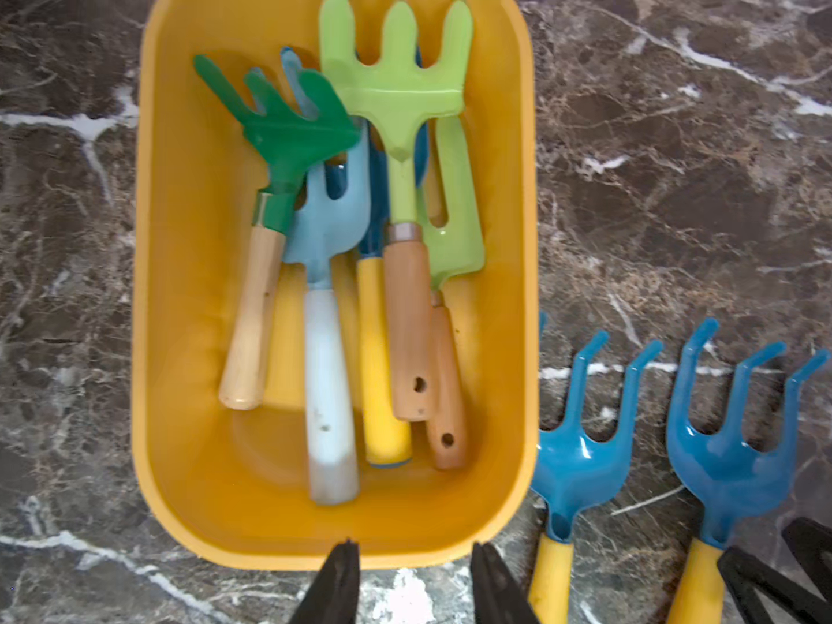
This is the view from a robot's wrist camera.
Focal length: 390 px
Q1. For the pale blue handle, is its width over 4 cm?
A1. No

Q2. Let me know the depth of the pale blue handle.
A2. About 19.4 cm

